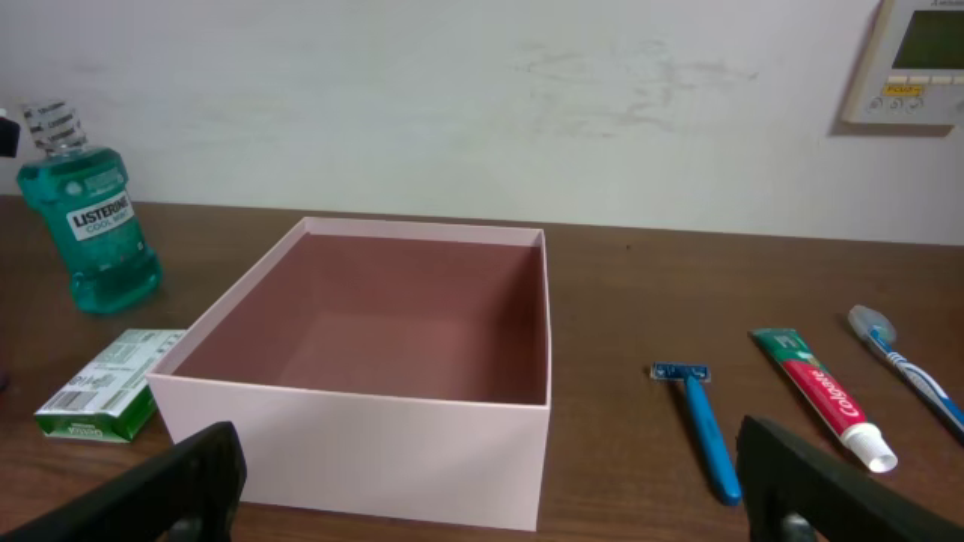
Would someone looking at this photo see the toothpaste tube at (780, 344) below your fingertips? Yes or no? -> No.
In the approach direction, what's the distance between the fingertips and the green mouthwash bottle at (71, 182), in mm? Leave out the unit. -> 305
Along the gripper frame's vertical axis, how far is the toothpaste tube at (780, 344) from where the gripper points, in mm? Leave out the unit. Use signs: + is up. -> -146
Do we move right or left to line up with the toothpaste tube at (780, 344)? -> right
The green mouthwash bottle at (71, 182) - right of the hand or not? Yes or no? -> No.
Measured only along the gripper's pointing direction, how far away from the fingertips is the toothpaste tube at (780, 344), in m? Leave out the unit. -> 0.261
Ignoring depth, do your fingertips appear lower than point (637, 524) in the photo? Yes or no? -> No.
